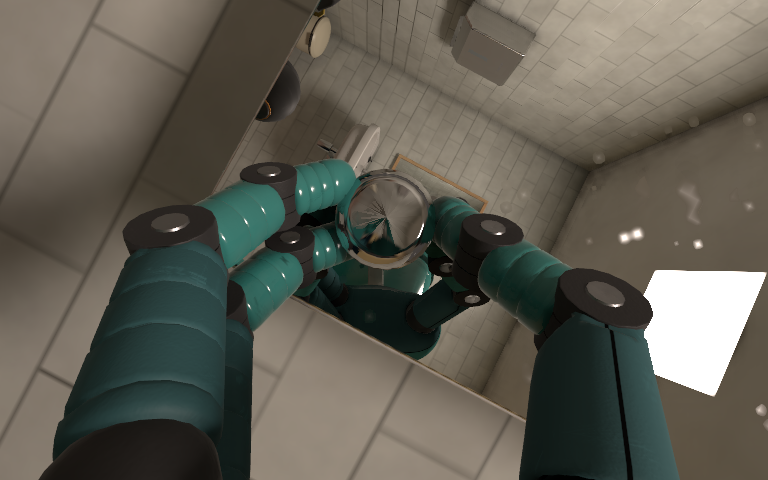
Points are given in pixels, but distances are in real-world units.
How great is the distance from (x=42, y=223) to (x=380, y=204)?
0.369 m

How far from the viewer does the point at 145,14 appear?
31.1 centimetres

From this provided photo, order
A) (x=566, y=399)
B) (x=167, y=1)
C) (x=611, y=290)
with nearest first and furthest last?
(x=566, y=399) < (x=611, y=290) < (x=167, y=1)

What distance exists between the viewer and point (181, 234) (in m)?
0.071

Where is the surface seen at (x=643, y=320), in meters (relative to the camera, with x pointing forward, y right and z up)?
(0.074, 0.055, -0.017)

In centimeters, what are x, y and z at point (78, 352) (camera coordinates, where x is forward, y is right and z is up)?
(31.6, -27.8, -10.2)

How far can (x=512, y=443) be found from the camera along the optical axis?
31.6 centimetres

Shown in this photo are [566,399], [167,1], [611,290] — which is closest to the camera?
[566,399]

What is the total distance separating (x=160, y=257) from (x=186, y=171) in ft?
0.958

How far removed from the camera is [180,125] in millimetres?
312

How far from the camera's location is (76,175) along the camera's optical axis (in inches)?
12.33

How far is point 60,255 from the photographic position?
12.37 inches

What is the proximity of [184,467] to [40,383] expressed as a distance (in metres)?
0.416

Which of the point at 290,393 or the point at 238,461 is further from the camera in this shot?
the point at 290,393

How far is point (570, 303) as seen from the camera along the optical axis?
0.078 m

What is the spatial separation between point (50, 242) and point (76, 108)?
12.3 cm

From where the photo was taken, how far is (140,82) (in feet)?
1.022

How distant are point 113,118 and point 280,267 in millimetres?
320

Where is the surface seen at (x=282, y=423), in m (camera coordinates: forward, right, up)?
(0.316, -0.093, -0.167)

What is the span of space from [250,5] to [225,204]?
0.314m

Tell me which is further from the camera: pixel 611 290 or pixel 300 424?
pixel 300 424

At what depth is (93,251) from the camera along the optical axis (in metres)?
0.314

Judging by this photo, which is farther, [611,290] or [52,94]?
[52,94]
